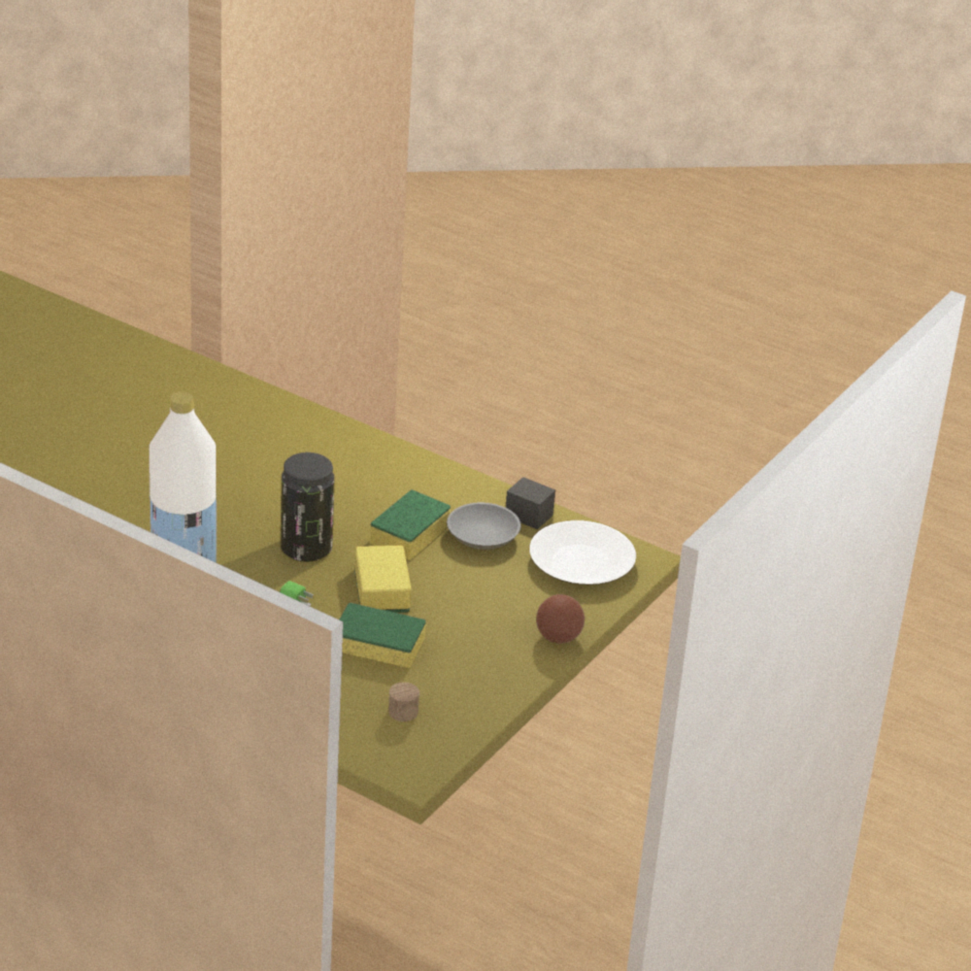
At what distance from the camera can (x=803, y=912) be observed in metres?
3.49

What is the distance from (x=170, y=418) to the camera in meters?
3.23

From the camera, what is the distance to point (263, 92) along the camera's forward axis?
418.2 cm

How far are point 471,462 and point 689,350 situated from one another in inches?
27.49

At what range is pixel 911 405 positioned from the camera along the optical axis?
3054 millimetres

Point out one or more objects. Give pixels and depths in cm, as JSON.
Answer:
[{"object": "sponge", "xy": [411, 523], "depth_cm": 349.2}, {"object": "plug", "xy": [296, 592], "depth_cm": 336.0}]

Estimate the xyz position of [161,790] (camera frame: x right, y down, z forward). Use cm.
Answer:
(-39.2, 36.9, 296.5)

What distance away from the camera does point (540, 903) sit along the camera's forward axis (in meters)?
4.03

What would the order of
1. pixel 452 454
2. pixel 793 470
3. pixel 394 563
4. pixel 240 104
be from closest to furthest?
pixel 793 470
pixel 394 563
pixel 240 104
pixel 452 454

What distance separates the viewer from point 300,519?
3418 mm

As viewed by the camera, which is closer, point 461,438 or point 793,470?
point 793,470

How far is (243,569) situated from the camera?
344.2 centimetres

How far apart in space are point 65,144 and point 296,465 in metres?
2.78

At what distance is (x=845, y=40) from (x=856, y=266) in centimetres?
63.3

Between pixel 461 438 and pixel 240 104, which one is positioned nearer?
pixel 240 104

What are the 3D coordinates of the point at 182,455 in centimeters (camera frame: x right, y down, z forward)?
(-40.0, -3.9, 323.2)

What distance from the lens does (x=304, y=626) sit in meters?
2.68

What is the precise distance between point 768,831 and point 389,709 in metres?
0.52
